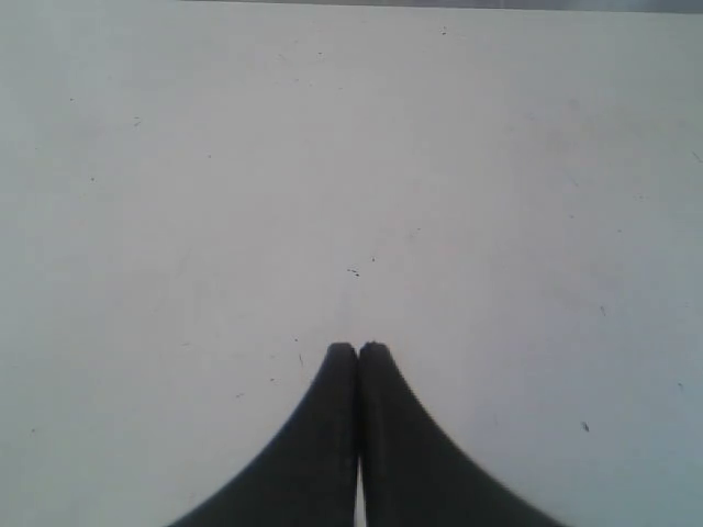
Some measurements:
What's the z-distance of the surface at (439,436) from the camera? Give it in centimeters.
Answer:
It's 8.1cm away.
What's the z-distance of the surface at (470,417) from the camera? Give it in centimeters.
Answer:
It's 24.6cm away.
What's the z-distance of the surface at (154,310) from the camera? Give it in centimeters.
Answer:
It's 29.3cm away.
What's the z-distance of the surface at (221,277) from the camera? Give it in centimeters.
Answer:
It's 31.2cm away.
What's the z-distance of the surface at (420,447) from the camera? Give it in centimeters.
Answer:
It's 7.7cm away.
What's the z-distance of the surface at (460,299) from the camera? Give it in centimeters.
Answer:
It's 30.0cm away.
